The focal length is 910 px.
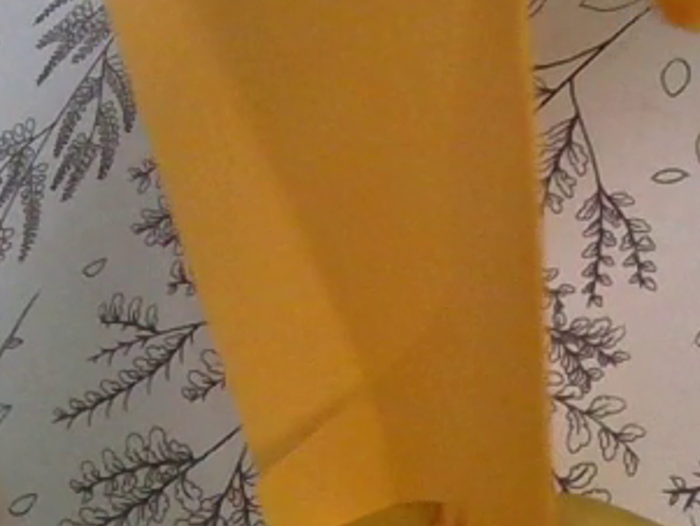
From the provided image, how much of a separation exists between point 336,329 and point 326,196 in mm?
20

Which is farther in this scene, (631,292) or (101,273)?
(101,273)

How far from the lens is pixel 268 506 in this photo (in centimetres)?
13.4

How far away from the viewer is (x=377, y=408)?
0.130m

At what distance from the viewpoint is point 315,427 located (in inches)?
5.26

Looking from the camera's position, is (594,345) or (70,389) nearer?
(594,345)

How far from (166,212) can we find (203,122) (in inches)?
0.64

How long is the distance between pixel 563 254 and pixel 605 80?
0.029 meters

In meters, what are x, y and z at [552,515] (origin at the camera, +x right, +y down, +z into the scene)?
(0.019, 0.024, 0.085)

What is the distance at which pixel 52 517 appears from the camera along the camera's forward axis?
145 mm

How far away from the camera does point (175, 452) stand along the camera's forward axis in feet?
0.463

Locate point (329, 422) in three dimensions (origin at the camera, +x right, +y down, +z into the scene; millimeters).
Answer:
(-3, 23, 133)

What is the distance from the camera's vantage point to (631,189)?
12.9cm

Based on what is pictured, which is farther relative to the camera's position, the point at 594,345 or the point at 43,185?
the point at 43,185

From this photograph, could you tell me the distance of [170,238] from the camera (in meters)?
0.153

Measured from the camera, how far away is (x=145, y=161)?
0.525ft

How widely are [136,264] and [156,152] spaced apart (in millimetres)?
20

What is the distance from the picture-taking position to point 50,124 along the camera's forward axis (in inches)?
6.68

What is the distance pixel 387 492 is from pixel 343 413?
1.3 centimetres

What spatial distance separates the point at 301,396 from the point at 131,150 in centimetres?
5.6

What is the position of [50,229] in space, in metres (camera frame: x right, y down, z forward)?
(-0.051, -0.006, 0.162)
